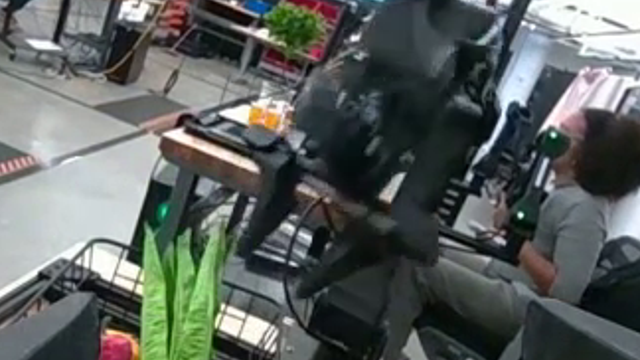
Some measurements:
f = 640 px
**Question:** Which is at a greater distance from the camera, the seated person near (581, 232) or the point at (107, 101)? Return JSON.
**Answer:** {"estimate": "point at (107, 101)"}

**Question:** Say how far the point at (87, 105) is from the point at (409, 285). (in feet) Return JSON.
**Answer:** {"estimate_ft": 14.6}

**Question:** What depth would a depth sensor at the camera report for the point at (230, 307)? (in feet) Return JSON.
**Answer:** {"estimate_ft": 2.9}

